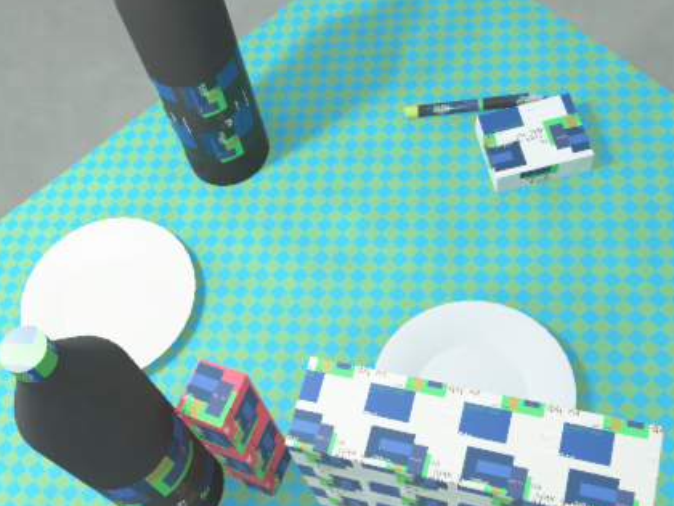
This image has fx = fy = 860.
What's the depth to the box at (475, 476)?
Answer:
About 46.6cm.
Can you see whether the plate at (113, 286) or the bottle at (111, 428) is farther from the camera?
Answer:
The plate.
Find the distance between pixel (236, 420) and the camera.
Answer:
About 59.5cm.
Estimate the distance between the camera and the marker at (470, 105).
Answer:
About 90.5cm.
pixel (469, 452) vs pixel (519, 347), which is further away
Answer:
Pixel (519, 347).
